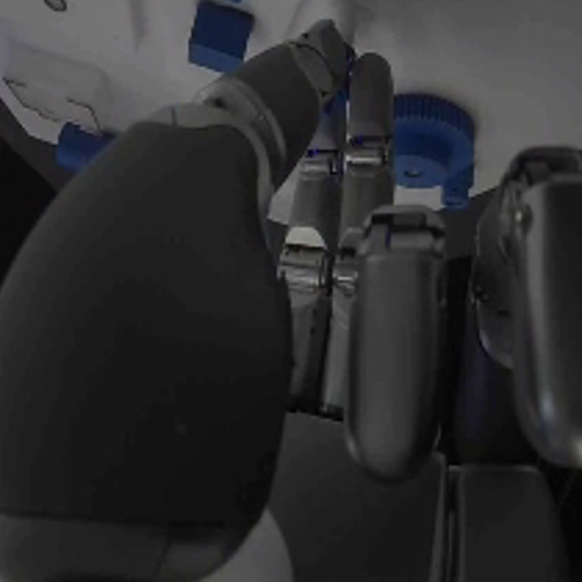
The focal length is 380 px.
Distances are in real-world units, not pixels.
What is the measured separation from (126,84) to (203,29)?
112 mm

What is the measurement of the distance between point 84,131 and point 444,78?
261 mm

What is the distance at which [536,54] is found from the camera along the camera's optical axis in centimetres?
11.5

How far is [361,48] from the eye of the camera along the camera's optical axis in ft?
0.455

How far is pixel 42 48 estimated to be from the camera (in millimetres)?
171

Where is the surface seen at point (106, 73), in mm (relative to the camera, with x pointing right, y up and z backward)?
(-109, 101, -189)

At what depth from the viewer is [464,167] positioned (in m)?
0.179

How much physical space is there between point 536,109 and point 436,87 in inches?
1.91

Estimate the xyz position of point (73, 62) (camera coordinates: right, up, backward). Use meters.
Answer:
(-0.129, 0.105, -0.180)

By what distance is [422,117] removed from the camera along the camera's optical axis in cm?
15.4

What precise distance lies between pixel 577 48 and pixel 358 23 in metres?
0.086

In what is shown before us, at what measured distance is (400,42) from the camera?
0.428ft

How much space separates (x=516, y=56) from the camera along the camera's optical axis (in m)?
0.119

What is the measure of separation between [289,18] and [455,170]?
0.112 m

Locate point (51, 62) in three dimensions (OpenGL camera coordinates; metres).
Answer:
(-0.143, 0.105, -0.177)

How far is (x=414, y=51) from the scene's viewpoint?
0.133 m

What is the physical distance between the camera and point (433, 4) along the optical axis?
109 mm

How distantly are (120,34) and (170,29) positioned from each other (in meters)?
0.029
